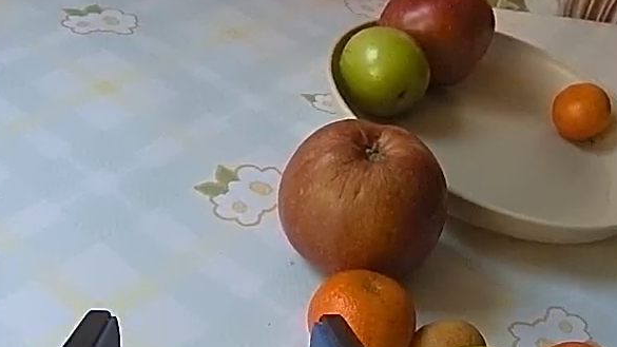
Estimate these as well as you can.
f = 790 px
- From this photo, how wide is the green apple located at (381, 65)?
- 1.8 in
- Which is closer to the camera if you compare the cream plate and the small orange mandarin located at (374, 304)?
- the small orange mandarin
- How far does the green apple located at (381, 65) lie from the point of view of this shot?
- 15.3 in
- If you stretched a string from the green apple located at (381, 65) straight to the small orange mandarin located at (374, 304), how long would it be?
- 6.4 in
